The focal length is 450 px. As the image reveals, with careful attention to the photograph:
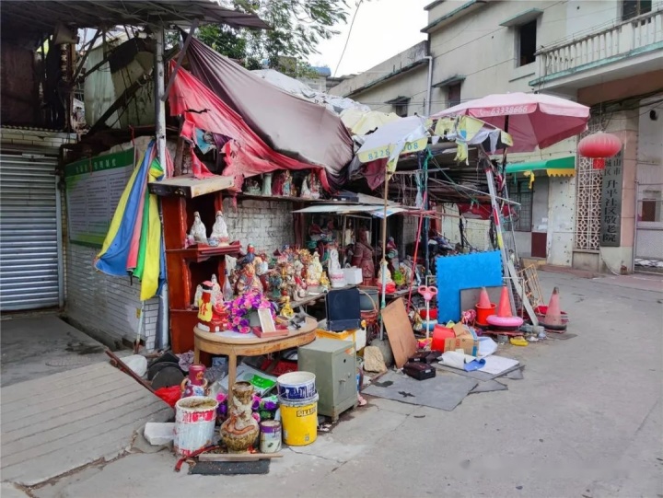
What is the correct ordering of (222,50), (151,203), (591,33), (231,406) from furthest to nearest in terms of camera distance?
(591,33) → (222,50) → (151,203) → (231,406)

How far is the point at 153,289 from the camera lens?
5.77 metres

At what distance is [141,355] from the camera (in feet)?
18.8

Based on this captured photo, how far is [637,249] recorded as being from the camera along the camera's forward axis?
48.9ft

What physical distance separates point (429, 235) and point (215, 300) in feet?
23.9

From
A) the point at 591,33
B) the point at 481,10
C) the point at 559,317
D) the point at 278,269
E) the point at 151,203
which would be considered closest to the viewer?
the point at 151,203

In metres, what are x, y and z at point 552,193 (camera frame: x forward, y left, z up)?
(16.73, -8.28, 2.07)

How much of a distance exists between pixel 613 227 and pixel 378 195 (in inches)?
365

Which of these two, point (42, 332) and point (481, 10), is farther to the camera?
point (481, 10)

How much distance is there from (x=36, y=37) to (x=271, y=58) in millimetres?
6609

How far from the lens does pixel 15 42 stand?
7.45 m

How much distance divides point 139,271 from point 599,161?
1181 cm

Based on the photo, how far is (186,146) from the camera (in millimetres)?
6078

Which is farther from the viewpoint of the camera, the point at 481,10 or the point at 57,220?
the point at 481,10

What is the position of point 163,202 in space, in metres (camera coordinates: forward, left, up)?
(5.86, 2.20, 0.62)

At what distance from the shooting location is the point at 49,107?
7781 mm

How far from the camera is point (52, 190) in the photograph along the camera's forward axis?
26.2 ft

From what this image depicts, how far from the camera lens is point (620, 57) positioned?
512 inches

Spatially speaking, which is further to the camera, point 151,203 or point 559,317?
point 559,317

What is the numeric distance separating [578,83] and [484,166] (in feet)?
29.1

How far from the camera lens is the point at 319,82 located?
59.5 ft

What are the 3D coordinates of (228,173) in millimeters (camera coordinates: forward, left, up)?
(6441, 1478, 1087)

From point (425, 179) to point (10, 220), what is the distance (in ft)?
24.3
